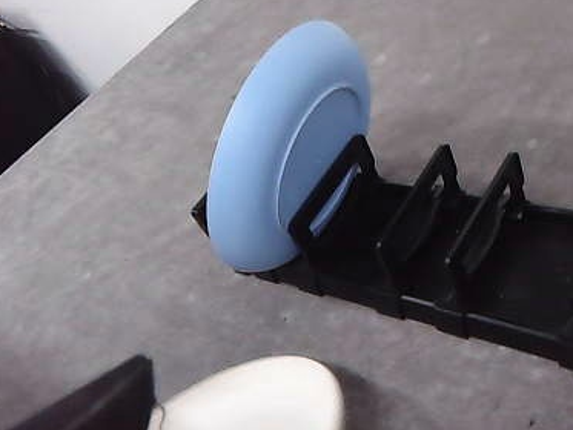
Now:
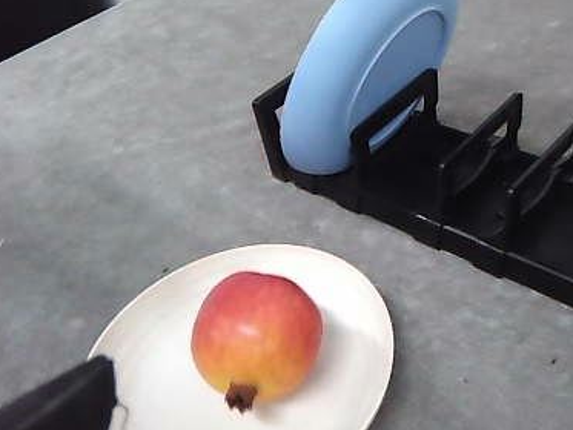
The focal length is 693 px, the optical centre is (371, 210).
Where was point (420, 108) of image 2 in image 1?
[359, 171]
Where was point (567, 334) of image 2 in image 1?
[541, 388]
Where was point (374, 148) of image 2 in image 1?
[318, 229]
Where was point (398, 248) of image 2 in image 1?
[365, 325]
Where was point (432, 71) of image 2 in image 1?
[359, 137]
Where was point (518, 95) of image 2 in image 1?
[445, 147]
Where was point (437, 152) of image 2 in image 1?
[383, 216]
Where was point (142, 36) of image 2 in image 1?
[94, 144]
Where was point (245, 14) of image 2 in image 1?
[187, 98]
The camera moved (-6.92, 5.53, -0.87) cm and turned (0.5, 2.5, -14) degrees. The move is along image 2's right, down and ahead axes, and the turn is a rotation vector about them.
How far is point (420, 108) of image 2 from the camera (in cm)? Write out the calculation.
Match in image 1: (359, 171)
Lens distortion: small
With the camera's turn undone = (359, 171) rotated by (-0.5, -2.5, 14) degrees = (338, 172)
Parallax in x = 338 - 420 = -82 px
Pixels from centre = 338 - 371 = -33 px
Depth = (focal length * move right - pixels from centre * move ahead) / parallax = (693 * (-6.92) - (-33) * (-0.87)) / (-82) = (-4795.56 - 28.71) / (-82) = -4824.27 / (-82) = 58.8 cm
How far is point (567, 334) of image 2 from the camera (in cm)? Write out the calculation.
Match in image 1: (541, 388)
Lens distortion: small
With the camera's turn undone = (541, 388) rotated by (-0.5, -2.5, 14) degrees = (462, 425)
Parallax in x = 462 - 567 = -105 px
Pixels from centre = 462 - 371 = 91 px
Depth = (focal length * move right - pixels from centre * move ahead) / parallax = (693 * (-6.92) - 91 * (-0.87)) / (-105) = (-4795.56 - (-79.17)) / (-105) = -4716.39 / (-105) = 44.9 cm
